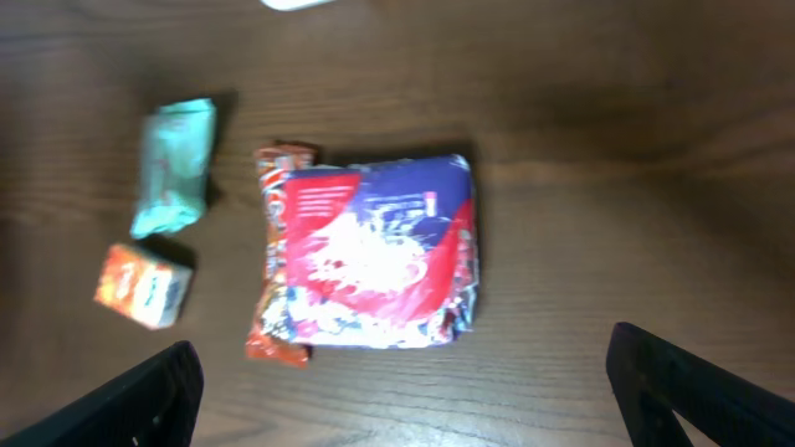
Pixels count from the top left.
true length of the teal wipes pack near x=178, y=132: 4.6 inches.
